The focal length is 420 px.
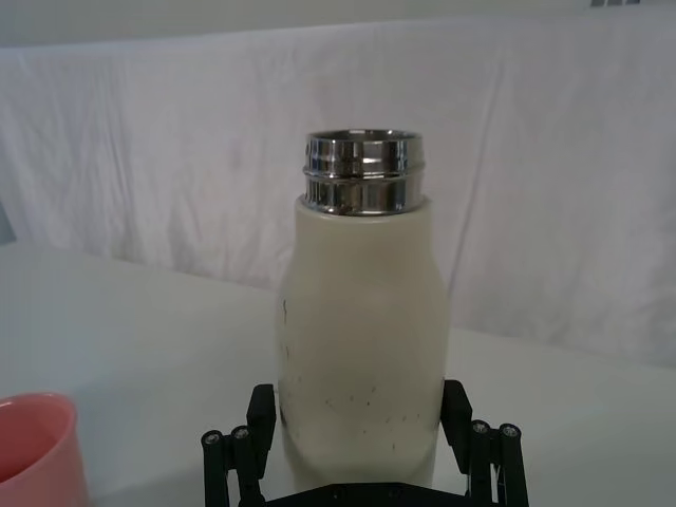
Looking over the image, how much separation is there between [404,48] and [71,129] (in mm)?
566

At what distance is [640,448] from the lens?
29.9 centimetres

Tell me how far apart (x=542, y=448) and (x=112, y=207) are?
0.708 m

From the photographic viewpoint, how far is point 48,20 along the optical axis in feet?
2.857

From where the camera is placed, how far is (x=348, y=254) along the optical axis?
121 millimetres

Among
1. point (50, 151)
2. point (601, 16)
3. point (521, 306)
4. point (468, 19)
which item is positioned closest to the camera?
point (601, 16)

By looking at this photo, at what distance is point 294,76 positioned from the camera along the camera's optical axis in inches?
19.59

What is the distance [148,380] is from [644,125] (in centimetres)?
50.6

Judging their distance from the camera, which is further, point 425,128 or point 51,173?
point 51,173

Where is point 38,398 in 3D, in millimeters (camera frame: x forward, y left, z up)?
(231, 170, -78)

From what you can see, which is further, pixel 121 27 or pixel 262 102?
pixel 121 27

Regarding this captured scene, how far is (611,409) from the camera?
33.6cm

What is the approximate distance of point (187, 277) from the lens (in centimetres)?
59.2

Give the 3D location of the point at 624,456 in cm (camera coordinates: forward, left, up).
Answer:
(29.2, -20.0, -13.9)

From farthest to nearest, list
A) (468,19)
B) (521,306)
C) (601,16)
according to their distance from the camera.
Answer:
1. (521,306)
2. (468,19)
3. (601,16)

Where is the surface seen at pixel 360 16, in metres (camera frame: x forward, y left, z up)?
(0.645, -0.029, 0.381)

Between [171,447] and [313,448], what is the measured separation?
0.209m

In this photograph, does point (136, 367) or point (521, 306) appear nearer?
point (136, 367)

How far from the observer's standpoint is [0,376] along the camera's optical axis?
0.380 m

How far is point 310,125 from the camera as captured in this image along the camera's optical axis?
1.667 ft

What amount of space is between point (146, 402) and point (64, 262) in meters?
0.416

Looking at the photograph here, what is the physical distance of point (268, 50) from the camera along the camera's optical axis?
501 millimetres

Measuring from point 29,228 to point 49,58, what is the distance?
34.6 cm
